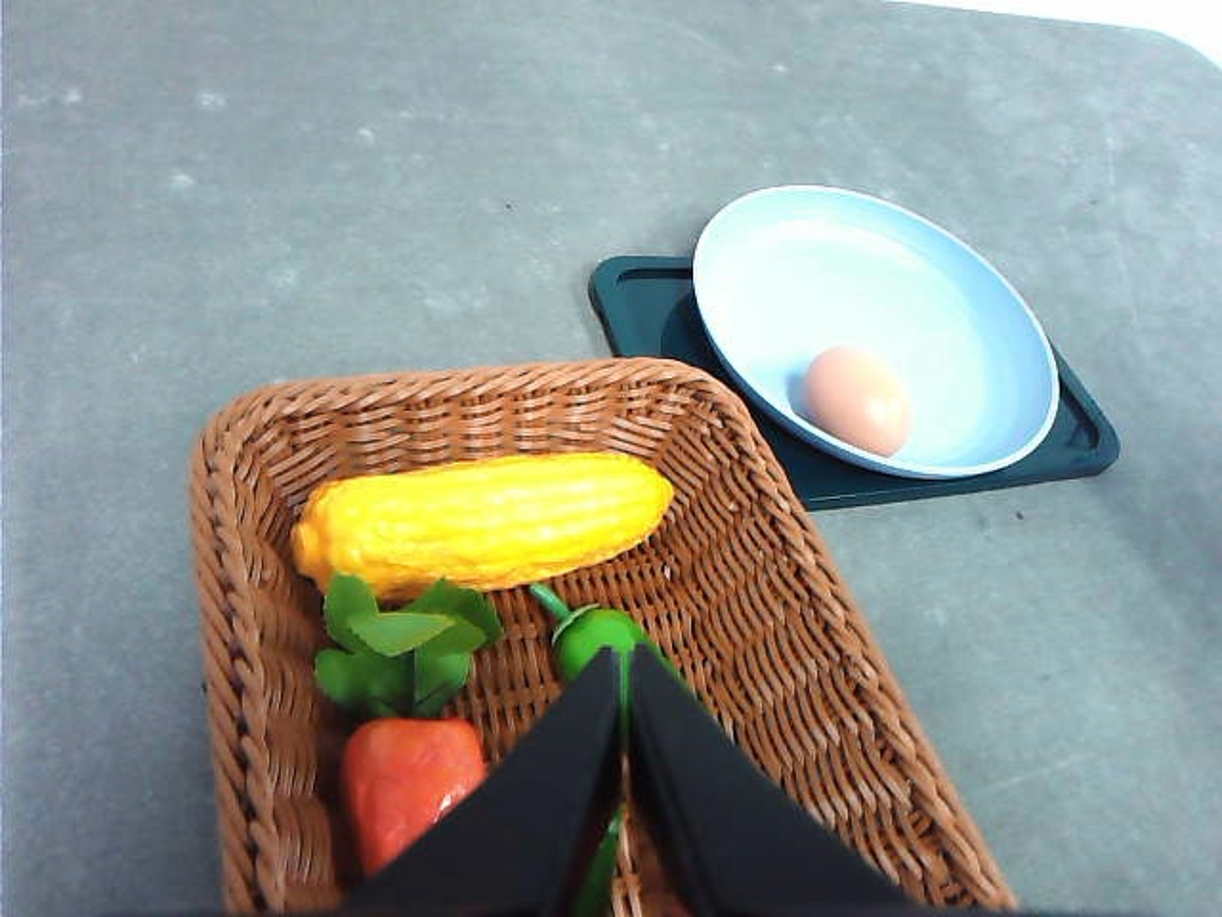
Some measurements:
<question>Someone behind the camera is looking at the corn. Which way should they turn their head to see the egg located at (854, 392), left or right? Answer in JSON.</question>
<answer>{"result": "right"}</answer>
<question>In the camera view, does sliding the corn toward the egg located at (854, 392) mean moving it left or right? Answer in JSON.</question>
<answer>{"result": "right"}</answer>
